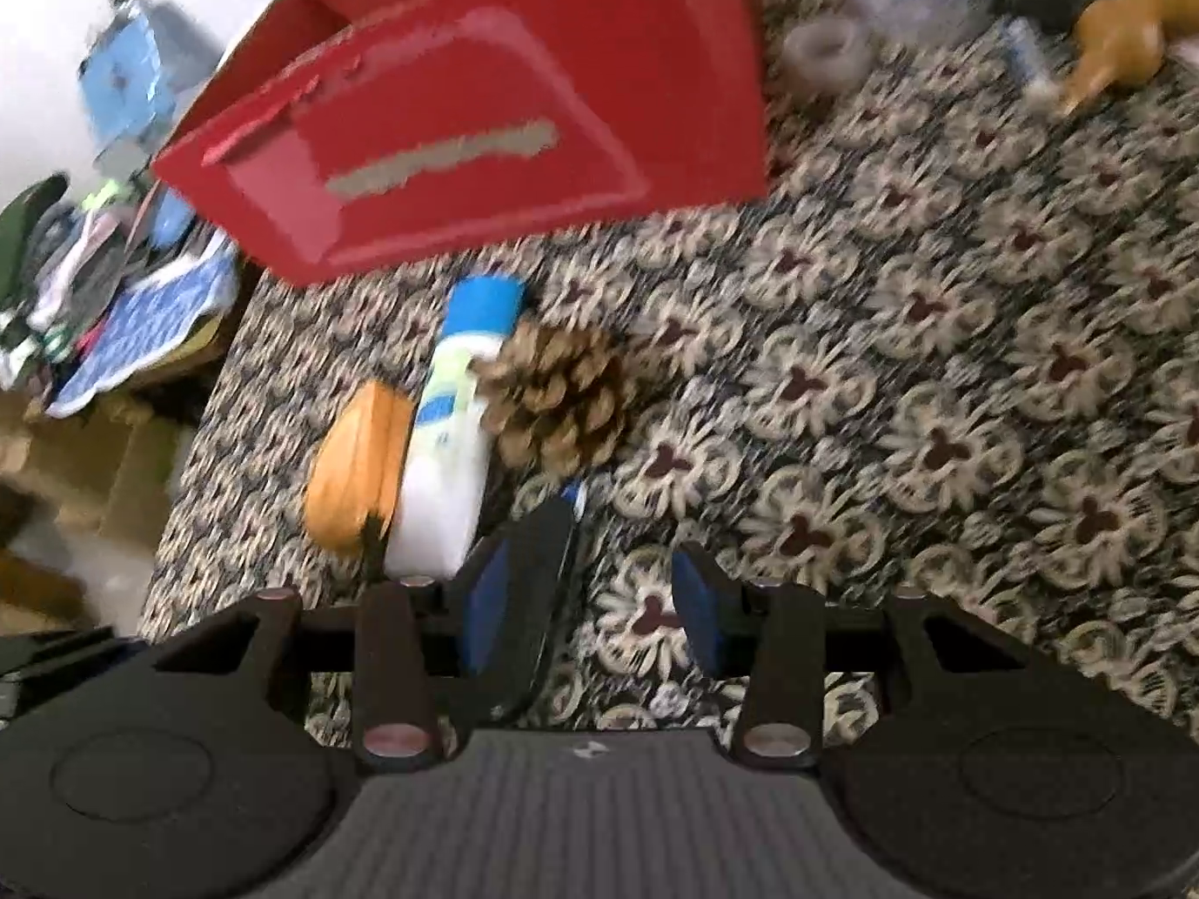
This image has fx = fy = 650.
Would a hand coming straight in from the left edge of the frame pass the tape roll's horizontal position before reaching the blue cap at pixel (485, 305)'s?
No
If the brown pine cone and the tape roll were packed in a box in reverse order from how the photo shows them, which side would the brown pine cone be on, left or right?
Right
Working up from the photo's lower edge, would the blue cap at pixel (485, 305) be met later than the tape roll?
No
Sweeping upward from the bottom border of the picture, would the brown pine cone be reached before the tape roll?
Yes
